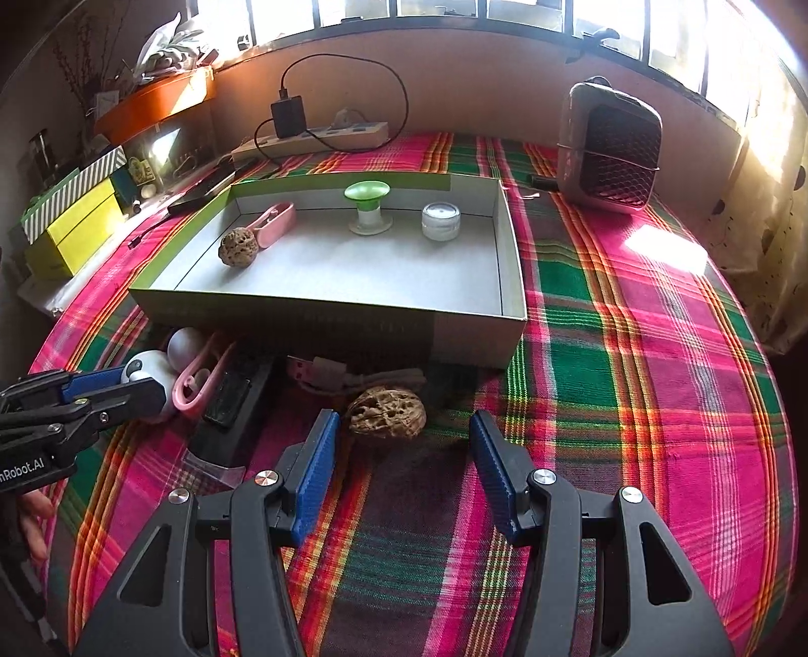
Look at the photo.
> Determine the vector, in cm, from the camera's origin to the small white jar, with components along x right, y down, z forward.
(2.5, -8.2, 19.8)
> Give three numbers, x, y, z, in cm: the position of the white ball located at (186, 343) relative to the camera, with axes x right, y down, z forward.
(-11.3, 0.2, 13.5)
> Roughly where is the small heater relative to the camera, in cm? Use x right, y down, z forward for the axes and give x, y, z.
(19.2, -17.9, 19.6)
